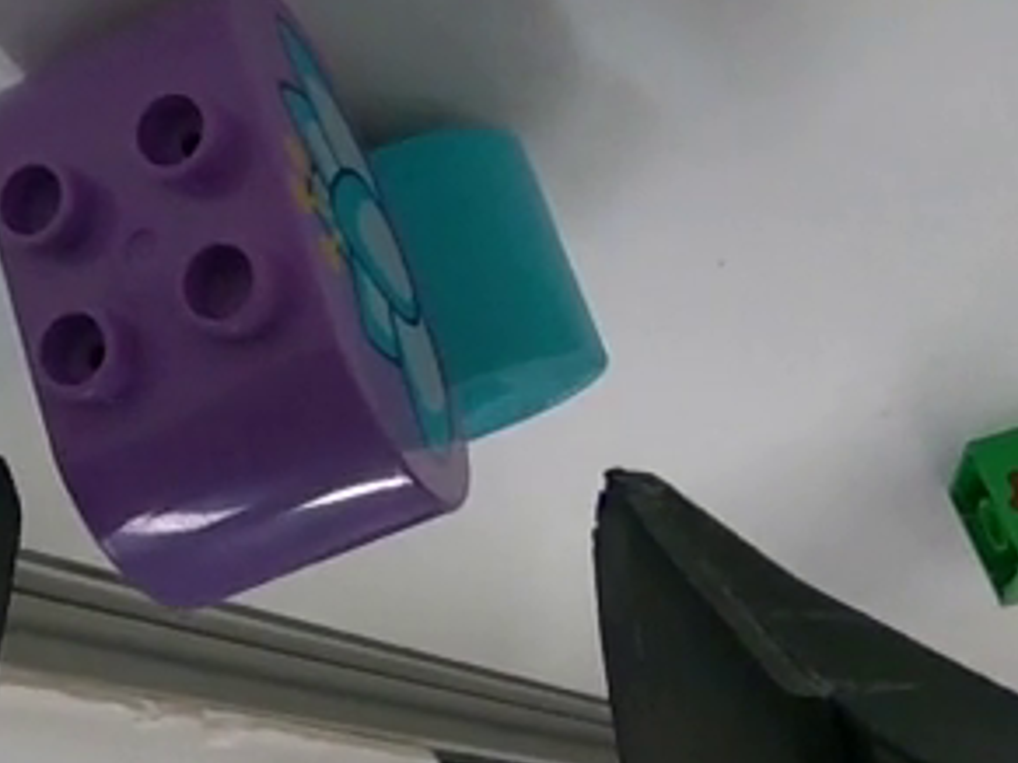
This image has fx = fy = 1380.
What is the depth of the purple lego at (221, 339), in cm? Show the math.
Actual size ≈ 5.7 cm
Opposite edges: (106, 37), (306, 560)
Apparent size = √((306 − 106)² + (560 − 37)²) = 560 px
Depth = focal length × actual size / apparent size = 1380 × 5.7 / 560 = 14.0 cm
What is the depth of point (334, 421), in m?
0.13
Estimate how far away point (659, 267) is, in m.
0.23
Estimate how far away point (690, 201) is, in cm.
21.1
